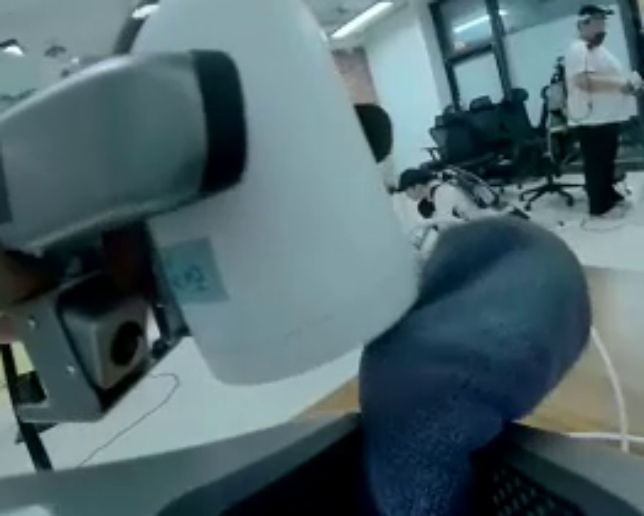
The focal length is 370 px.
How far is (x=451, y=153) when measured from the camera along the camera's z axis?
164.63 inches

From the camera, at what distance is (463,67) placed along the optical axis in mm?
4401

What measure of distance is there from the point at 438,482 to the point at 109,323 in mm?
113

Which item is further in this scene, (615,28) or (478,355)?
(615,28)

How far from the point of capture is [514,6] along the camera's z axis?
3442mm

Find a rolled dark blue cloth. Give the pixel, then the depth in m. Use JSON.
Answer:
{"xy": [428, 458], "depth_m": 0.077}

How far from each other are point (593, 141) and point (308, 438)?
2972 millimetres

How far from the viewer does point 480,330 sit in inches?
3.16

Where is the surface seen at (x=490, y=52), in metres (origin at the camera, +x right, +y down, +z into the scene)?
(2.022, -2.620, 3.955)

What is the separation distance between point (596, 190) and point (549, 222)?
436 mm

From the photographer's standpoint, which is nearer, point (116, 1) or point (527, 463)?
point (527, 463)

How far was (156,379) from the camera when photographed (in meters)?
2.335

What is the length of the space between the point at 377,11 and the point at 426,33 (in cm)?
94.6

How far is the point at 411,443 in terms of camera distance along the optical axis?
0.079 meters

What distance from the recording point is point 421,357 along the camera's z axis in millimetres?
83

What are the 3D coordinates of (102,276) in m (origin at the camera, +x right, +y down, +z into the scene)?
(-0.082, 0.007, 0.136)

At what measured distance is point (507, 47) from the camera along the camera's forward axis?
3759 millimetres
